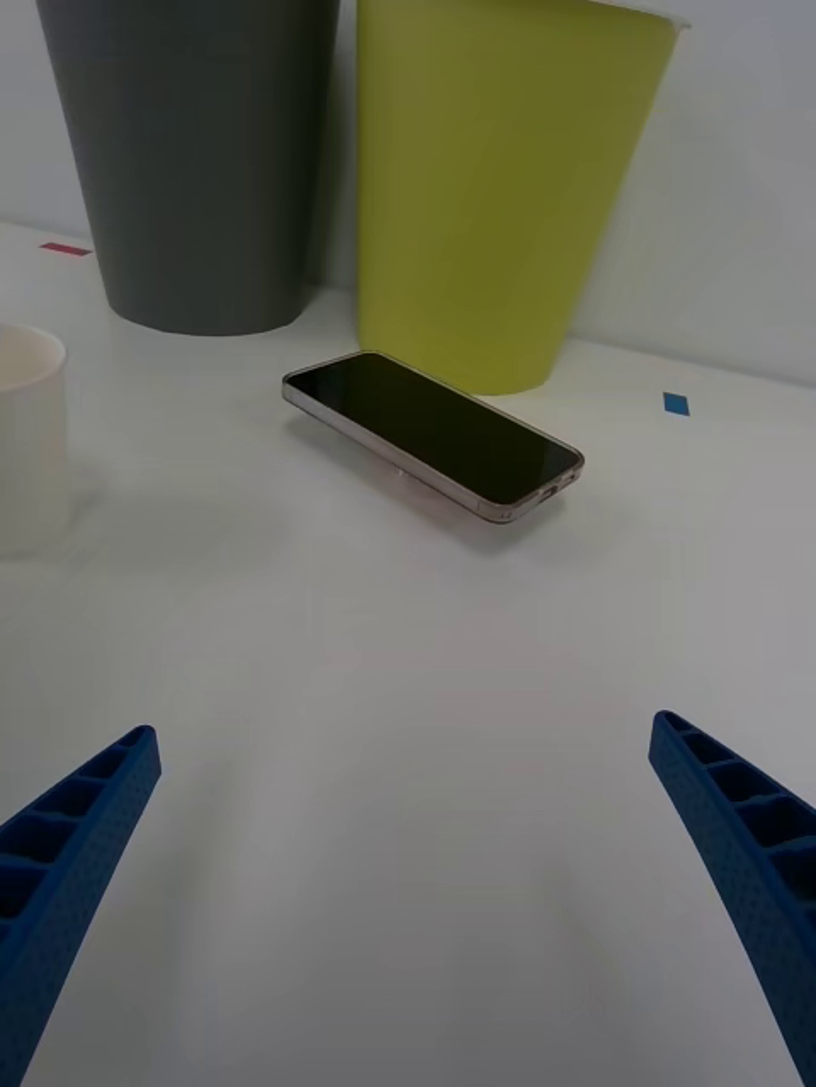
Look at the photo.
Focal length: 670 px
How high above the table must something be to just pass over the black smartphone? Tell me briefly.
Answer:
It reaches 4.0 cm.
